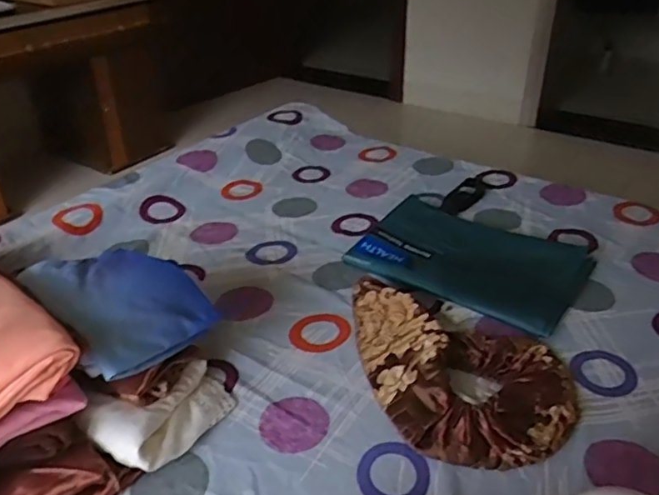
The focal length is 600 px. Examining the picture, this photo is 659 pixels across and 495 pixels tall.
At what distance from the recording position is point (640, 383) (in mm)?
818

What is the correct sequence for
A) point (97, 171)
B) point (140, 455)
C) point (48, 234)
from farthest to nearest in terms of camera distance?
point (97, 171), point (48, 234), point (140, 455)

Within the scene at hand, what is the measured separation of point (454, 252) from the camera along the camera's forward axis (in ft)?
3.428

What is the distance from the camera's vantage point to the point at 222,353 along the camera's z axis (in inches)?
34.83

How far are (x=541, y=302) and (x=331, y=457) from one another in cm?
44.4

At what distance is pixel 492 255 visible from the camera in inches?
40.97

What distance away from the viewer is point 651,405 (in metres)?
0.793

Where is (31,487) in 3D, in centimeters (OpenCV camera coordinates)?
(-31.3, 25.1, 61.6)

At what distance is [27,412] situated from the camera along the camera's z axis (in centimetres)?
61.6

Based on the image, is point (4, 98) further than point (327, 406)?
Yes

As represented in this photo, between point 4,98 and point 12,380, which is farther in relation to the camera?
point 4,98

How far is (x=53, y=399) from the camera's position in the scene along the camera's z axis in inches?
25.34

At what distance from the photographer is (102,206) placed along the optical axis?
1180mm

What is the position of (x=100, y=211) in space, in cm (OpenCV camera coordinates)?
(-45.2, -7.2, 117.1)

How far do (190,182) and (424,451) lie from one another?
81.9 centimetres

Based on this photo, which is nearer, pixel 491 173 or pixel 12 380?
pixel 12 380

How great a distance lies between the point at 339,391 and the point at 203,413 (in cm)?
18.7

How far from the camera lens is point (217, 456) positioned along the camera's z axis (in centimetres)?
73.9

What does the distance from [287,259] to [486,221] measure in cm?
39.9

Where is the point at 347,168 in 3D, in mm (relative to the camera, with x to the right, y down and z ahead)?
(42, -181, 1372)

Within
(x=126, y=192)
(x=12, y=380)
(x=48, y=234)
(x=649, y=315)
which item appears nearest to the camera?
(x=12, y=380)

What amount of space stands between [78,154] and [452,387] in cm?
202.1

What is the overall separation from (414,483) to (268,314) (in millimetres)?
364
